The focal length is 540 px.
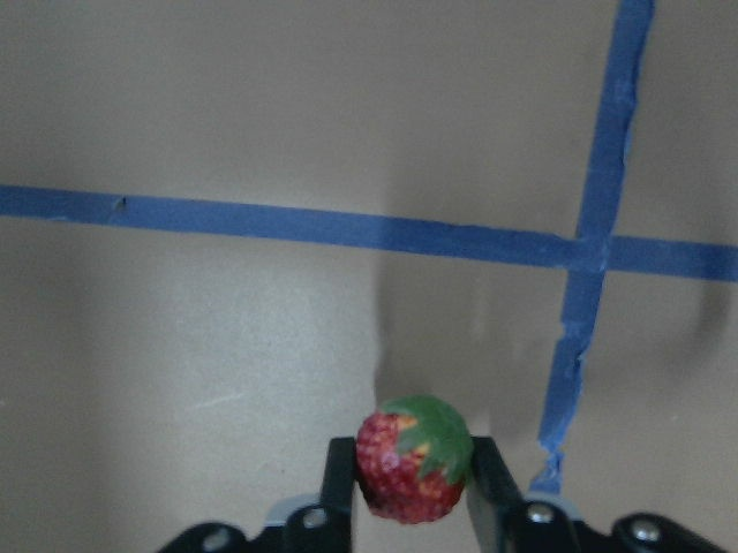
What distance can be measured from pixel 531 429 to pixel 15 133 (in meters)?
0.180

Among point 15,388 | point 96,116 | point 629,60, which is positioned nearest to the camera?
point 629,60

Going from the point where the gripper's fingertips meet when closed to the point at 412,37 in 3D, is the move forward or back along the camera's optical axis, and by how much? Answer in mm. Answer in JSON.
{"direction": "back", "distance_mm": 20}

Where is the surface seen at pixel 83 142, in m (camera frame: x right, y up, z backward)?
(-0.085, 0.041, -0.159)

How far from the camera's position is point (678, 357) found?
0.498 ft

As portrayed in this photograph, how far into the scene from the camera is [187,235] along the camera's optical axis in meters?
0.162

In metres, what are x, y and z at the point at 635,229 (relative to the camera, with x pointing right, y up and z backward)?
(0.072, 0.013, -0.145)

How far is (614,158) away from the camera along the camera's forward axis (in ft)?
0.464

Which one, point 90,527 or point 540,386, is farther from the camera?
point 90,527

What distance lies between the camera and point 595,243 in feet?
0.482

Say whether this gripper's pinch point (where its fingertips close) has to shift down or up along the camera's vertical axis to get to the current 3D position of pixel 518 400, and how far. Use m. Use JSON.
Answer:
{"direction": "up", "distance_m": 0.021}

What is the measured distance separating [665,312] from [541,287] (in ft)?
0.114

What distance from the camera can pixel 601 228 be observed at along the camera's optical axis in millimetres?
146

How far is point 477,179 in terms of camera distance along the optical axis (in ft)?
0.482

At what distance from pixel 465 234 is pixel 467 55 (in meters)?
0.047

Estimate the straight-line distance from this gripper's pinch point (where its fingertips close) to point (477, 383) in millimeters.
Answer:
33

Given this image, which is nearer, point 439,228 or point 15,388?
point 439,228

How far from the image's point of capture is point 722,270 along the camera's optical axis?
0.475 ft

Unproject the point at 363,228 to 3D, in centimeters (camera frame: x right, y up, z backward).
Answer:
(-0.2, 1.4, -15.4)

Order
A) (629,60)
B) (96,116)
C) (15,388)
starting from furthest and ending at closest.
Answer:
(15,388) > (96,116) > (629,60)

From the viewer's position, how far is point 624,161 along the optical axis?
0.141 metres

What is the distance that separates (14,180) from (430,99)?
12.9cm

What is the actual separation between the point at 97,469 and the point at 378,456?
111 mm

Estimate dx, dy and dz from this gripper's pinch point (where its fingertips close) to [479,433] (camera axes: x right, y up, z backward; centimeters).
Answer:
(2.1, 1.0, -0.4)

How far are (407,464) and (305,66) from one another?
0.357 feet

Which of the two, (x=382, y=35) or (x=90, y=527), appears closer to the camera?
(x=382, y=35)

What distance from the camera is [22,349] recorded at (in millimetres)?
178
